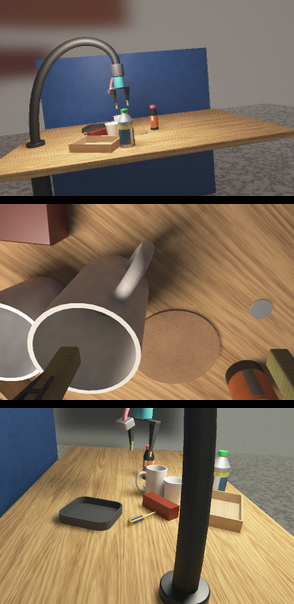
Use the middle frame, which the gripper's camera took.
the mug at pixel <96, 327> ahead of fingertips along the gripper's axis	11 cm.
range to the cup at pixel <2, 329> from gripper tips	19 cm.
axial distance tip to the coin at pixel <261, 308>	15 cm.
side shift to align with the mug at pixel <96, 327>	Left: 7 cm.
